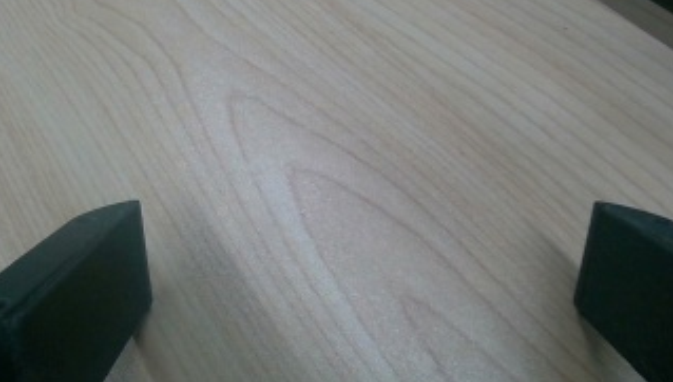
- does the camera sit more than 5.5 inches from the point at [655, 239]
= No.
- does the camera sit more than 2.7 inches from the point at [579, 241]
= Yes.
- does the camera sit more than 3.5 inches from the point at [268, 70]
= Yes.
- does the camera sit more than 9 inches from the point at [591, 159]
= No.
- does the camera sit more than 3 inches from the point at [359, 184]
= Yes.
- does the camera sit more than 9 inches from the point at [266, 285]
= No.
